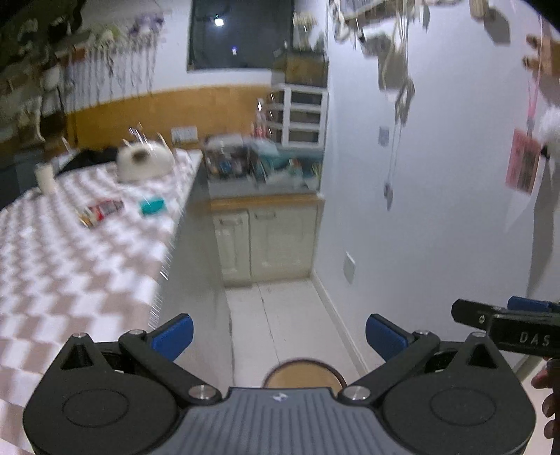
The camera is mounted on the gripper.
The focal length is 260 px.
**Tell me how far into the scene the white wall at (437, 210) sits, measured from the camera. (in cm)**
55.7cm

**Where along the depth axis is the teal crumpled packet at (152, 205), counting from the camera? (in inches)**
16.9in

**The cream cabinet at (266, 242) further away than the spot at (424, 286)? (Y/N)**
Y

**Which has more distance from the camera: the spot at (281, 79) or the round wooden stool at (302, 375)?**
The spot at (281, 79)

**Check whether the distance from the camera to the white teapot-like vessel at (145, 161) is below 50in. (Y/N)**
Y

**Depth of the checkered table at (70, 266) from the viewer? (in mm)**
284mm

